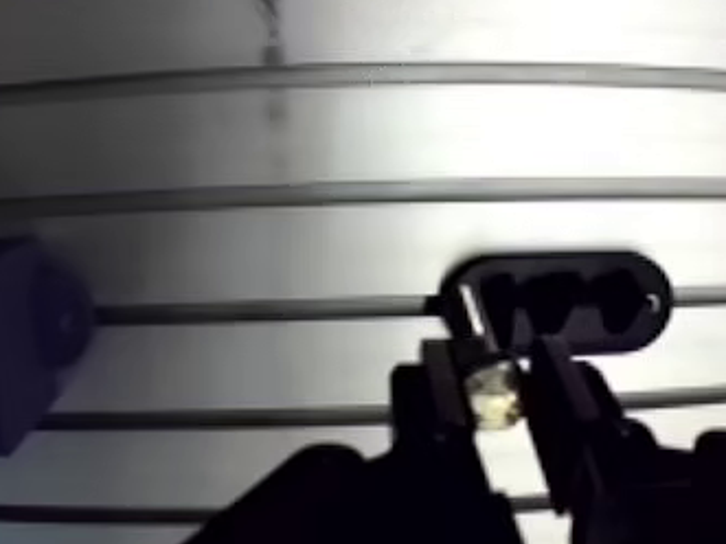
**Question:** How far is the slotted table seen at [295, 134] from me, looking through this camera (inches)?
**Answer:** The slotted table seen at [295, 134] sits about 13.6 in away.

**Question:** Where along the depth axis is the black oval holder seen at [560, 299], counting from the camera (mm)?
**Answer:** The depth is 333 mm.

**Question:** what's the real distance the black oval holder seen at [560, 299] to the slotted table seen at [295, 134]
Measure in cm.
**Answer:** Roughly 12.7 cm in a straight line.

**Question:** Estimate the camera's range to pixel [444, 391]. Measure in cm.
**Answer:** Somewhere near 15.2 cm.

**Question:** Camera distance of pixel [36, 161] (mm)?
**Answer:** Its depth is about 342 mm.

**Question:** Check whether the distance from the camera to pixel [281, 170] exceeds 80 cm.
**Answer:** nope

